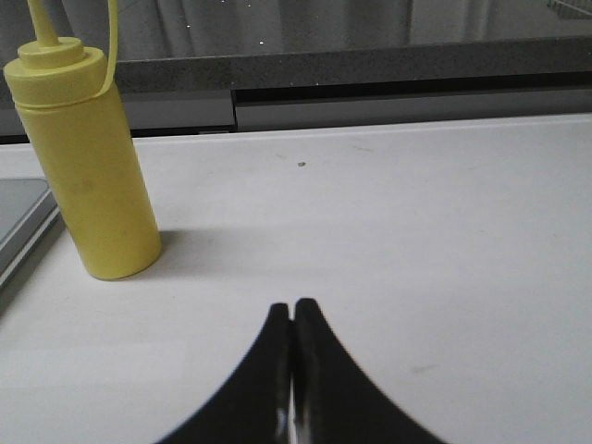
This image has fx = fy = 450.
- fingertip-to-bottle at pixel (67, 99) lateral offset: 138 mm to the left
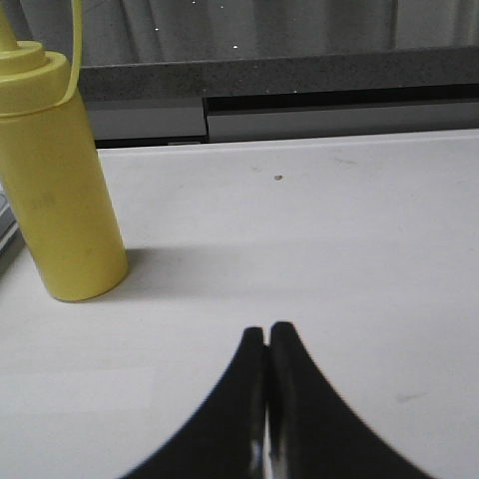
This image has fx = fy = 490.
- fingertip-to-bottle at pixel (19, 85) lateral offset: 138 mm to the left
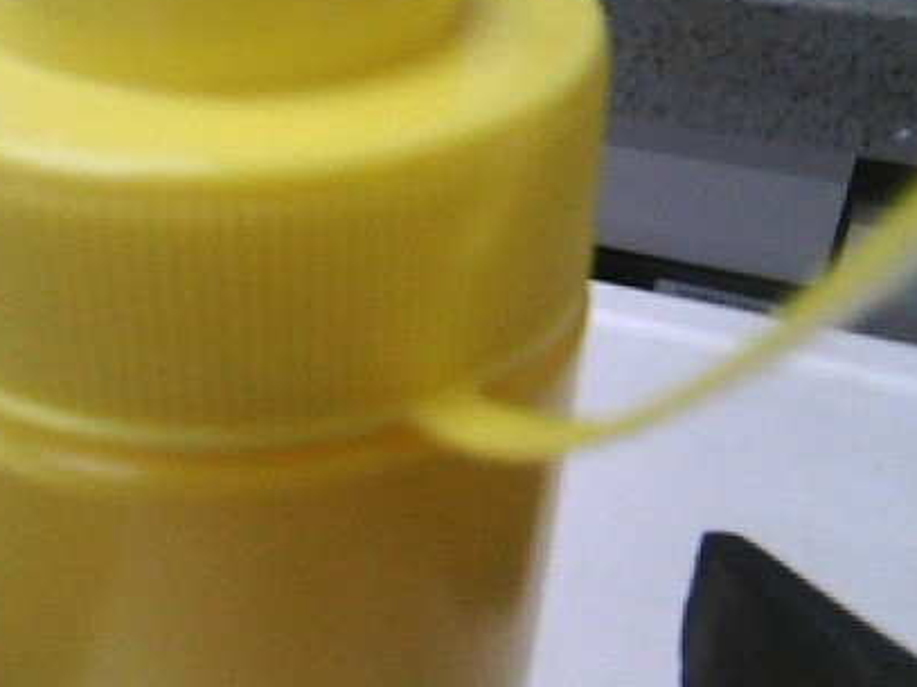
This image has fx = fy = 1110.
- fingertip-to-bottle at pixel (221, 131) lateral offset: 9 mm to the left
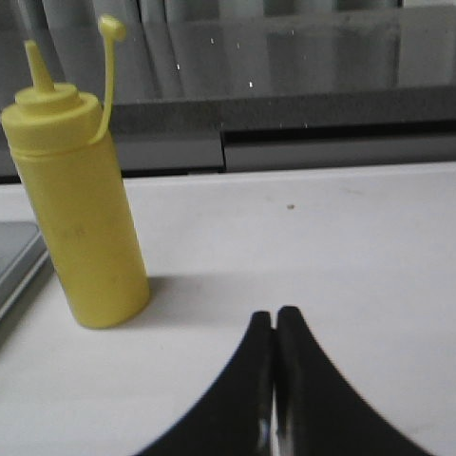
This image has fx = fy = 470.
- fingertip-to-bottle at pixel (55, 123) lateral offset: 135 mm to the left
